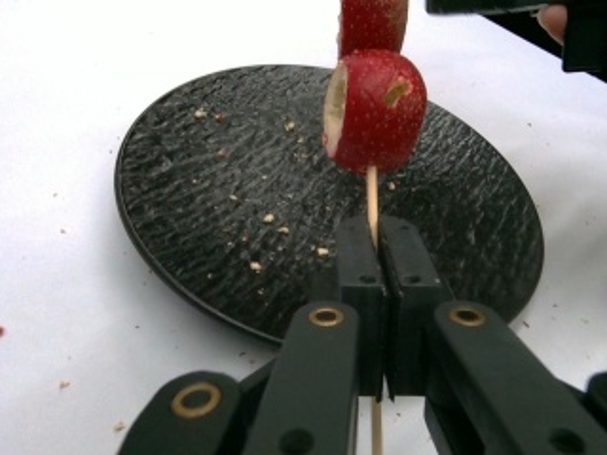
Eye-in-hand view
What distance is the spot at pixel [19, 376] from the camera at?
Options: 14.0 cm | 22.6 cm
14.0 cm
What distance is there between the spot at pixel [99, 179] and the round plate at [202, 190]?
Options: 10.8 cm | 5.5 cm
5.5 cm
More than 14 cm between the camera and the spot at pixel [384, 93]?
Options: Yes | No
No
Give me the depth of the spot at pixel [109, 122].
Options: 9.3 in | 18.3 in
9.3 in
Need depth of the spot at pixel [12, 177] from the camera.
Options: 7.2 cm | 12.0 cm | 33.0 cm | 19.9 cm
19.9 cm
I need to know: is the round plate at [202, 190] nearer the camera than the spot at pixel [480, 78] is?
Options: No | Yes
Yes
